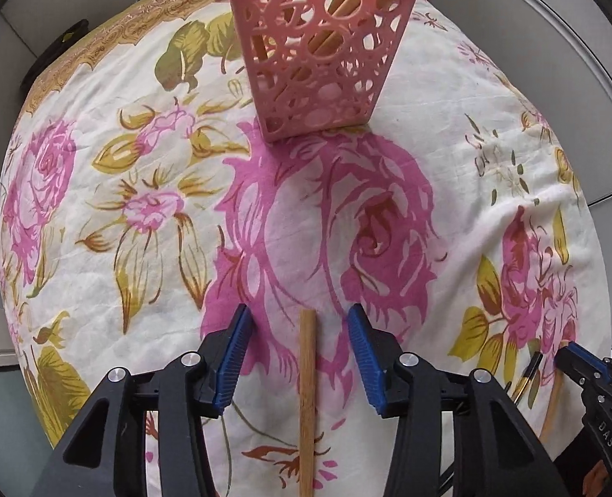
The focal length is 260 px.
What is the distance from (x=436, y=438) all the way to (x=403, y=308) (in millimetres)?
86

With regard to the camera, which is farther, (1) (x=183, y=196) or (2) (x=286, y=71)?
(1) (x=183, y=196)

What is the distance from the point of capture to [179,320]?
12.3 centimetres

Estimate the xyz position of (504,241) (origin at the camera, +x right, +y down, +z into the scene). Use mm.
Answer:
(131, -5, 133)

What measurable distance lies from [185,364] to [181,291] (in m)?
0.066

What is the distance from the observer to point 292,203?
0.449 feet

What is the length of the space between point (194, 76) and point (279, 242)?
0.497ft

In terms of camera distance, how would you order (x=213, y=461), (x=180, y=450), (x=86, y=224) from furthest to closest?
(x=86, y=224), (x=213, y=461), (x=180, y=450)

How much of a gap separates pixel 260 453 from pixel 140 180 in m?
0.182

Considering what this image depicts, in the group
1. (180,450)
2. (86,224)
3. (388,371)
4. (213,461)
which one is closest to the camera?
(180,450)

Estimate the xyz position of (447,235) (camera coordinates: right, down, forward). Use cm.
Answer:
(8.2, -0.8, 13.4)

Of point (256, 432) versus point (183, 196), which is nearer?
point (256, 432)

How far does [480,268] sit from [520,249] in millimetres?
44

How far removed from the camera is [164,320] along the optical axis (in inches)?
4.84

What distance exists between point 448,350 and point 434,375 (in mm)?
70

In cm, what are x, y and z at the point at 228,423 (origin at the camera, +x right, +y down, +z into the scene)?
(-4.2, 9.5, 11.2)

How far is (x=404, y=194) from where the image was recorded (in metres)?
0.138

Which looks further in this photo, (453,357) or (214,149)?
(214,149)

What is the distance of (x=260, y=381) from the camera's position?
0.387ft

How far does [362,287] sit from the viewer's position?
0.128 metres

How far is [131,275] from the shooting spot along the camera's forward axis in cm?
12.7

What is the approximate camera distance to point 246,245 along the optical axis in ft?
0.432

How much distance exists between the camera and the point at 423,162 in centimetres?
14.3
